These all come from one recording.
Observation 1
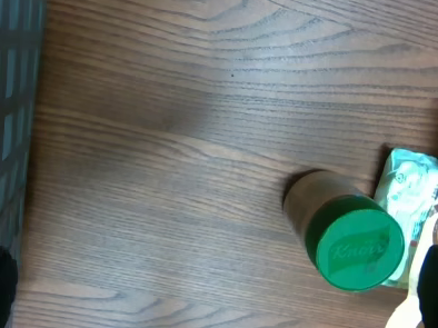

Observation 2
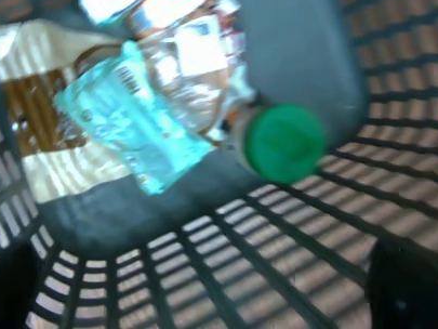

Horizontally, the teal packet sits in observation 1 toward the right.
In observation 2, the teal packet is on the left.
